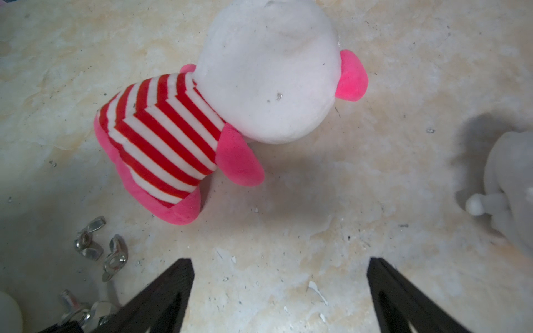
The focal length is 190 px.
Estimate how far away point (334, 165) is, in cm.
17.3
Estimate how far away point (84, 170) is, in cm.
19.8
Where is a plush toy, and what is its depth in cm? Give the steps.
Position in the image: (273, 72)
Edges: (126, 188), (331, 25)
Size in pixels = √((331 − 126)² + (188 − 25)²) = 262 px
Real size ≈ 17.1 cm
Distance from the camera = focal length × real size / size in pixels = 190 × 17.1 / 262 = 12.4 cm
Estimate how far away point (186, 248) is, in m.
0.169
